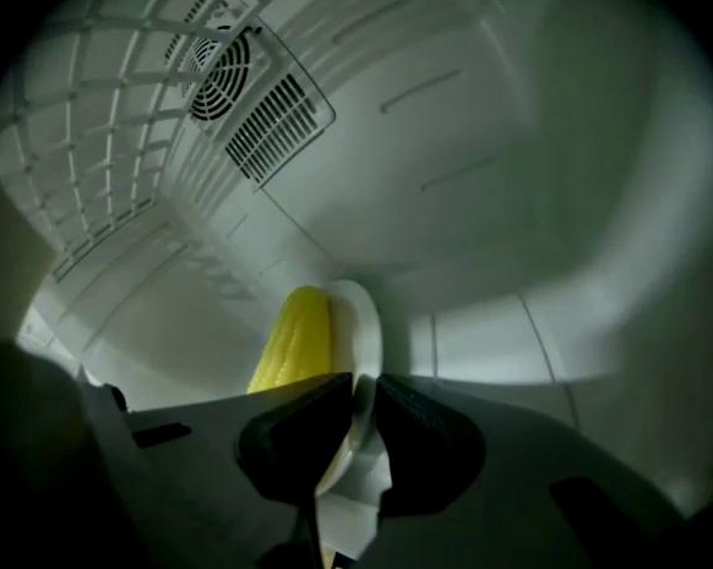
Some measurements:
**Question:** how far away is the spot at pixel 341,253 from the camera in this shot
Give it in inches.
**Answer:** 6.9in

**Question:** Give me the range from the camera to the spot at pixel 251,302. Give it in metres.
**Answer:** 0.251m

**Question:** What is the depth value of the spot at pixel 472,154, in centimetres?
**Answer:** 9.2cm

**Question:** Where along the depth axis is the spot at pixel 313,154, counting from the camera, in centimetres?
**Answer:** 12.1cm

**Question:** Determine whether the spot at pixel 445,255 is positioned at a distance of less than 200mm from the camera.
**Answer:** Yes

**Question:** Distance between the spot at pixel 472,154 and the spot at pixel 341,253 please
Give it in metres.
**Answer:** 0.132m

